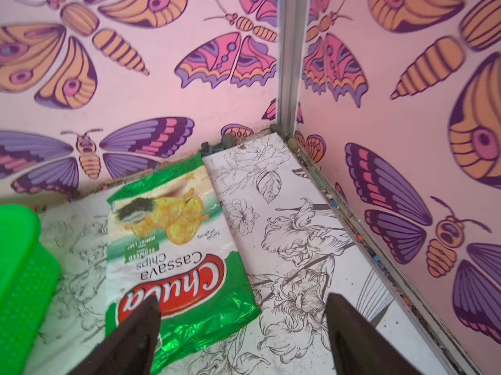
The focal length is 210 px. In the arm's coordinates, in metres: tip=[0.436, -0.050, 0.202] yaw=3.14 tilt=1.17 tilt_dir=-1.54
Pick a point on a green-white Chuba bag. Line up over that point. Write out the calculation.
Green-white Chuba bag: at (172, 249)
Spot straight below the gripper: (260, 352)
Error right in the picture ≈ -0.127 m
Error up in the picture ≈ 0.117 m
Picture right, in the arm's axes = (cos(yaw), sin(yaw)) = (cos(3.14), sin(3.14)) = (-1.000, 0.002)
Picture up, in the arm's axes = (-sin(yaw), cos(yaw)) = (-0.002, -1.000)
Move = error right × picture right + error up × picture up = -0.127 × (-1.000, 0.002) + 0.117 × (-0.002, -1.000) = (0.127, -0.117) m
Goal = tip + move = (0.436, -0.050) + (0.127, -0.117) = (0.563, -0.167) m
Distance to move = √(0.127² + (-0.117)²) = 0.173 m
Lined up already (within 0.02 m)? 0.173 ≥ 0.02, so no
